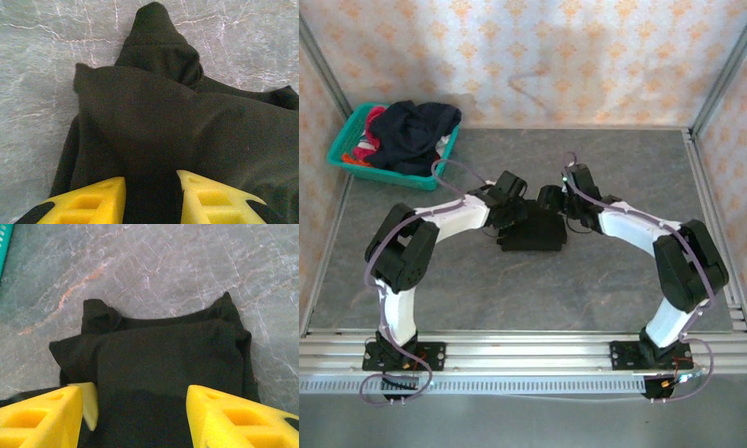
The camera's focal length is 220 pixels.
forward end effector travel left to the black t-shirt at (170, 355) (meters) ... 0.063
